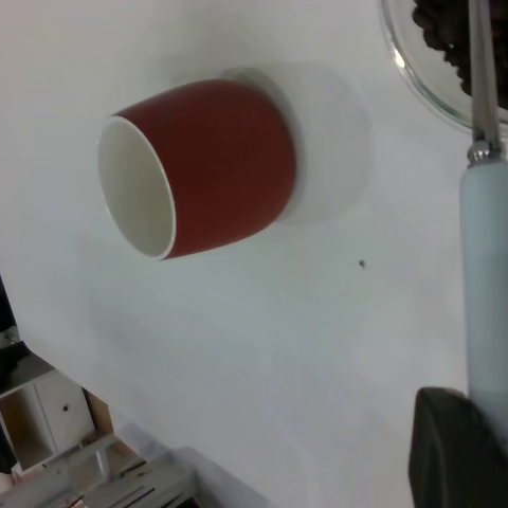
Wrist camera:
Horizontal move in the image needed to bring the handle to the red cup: left.
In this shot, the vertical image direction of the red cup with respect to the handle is up.
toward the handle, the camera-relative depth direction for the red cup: closer
